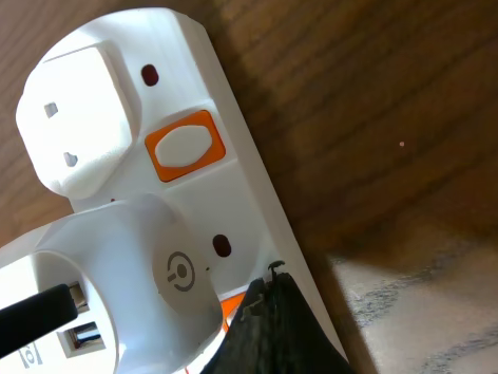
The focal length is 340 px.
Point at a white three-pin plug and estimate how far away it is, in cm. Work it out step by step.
Pixel: (73, 127)
Endpoints: (50, 61), (102, 184)
Size in pixels = √((102 - 50)² + (184 - 61)²) = 134 px
Actual size ≈ 4.4 cm
Depth = focal length · actual size / size in pixels = 340 · 4.4 / 134 = 11.2 cm
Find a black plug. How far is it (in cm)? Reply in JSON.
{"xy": [3, 318], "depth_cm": 6.6}
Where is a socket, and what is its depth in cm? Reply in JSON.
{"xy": [241, 194], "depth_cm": 10.3}
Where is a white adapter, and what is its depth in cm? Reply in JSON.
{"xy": [153, 274], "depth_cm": 7.7}
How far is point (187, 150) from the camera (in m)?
0.10
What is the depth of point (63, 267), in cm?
8.0
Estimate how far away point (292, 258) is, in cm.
10.8
